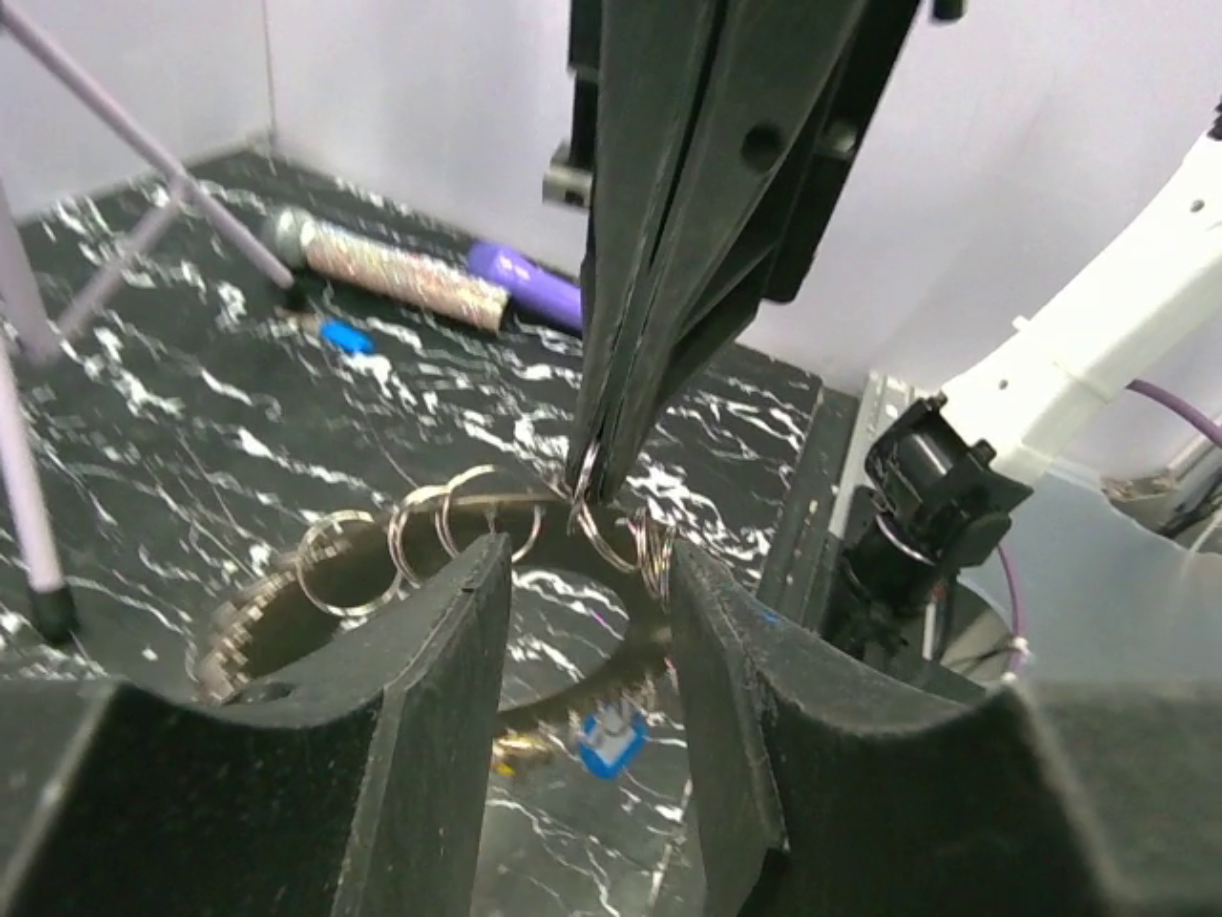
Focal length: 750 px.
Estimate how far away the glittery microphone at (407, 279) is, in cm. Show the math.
Physical size ≈ 22.6 cm
Edges: (264, 226), (502, 314)
Size in pixels = sqrt((502 - 264)^2 + (314 - 226)^2) = 254 px
Distance from the camera = focal length * physical size / size in pixels = 750 * 22.6 / 254 = 66.7 cm
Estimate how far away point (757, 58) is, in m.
0.142
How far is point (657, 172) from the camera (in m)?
0.154
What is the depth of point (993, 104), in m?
0.590
